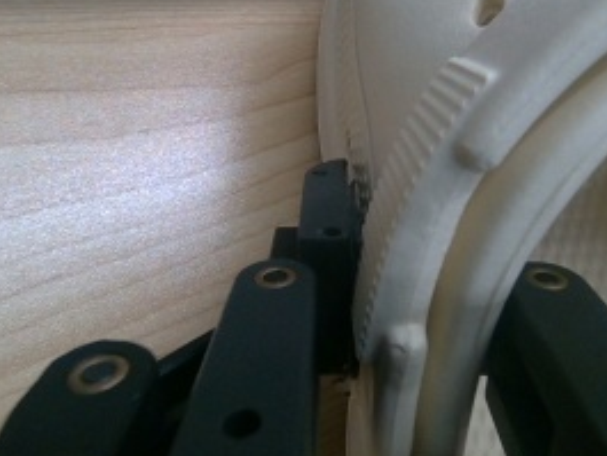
depth to the spot at 120,127 (cm):
12.6
far object the spot at 218,159 vs the spot at 566,292:
spot at 218,159
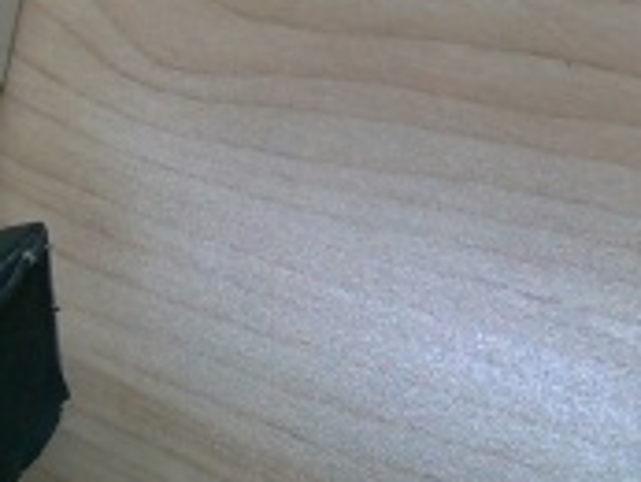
depth to the spot at 379,372 (cm):
11.0
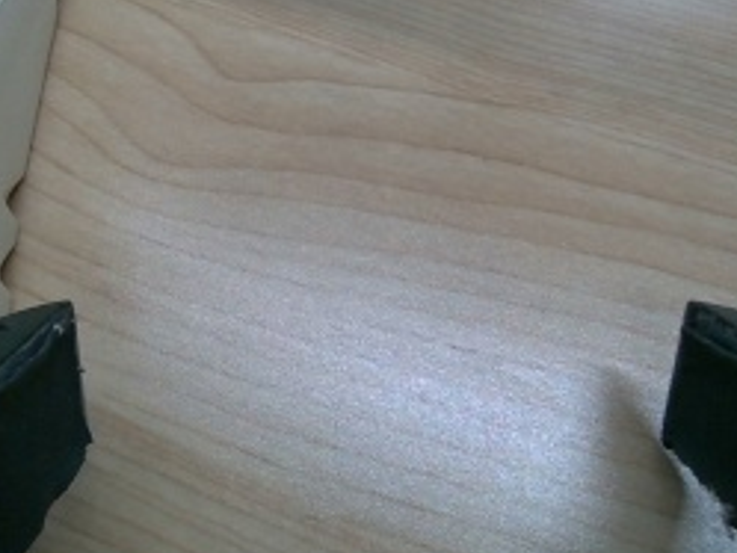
depth to the spot at 10,36 (cm):
12.4
